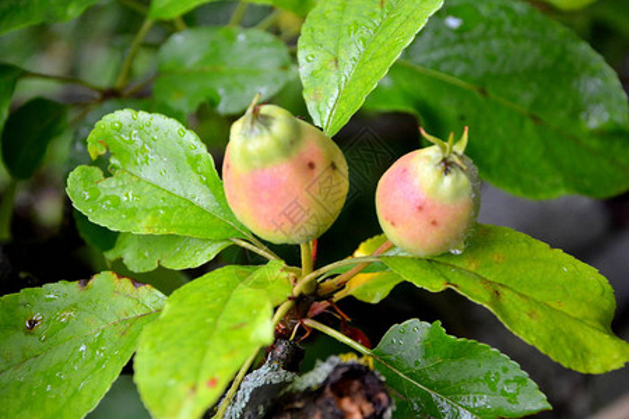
true width of the green leaf near <153, 180> - 3.1 centimeters.
estimated depth of the green leaf near <153, 180> - 22.8 centimeters.
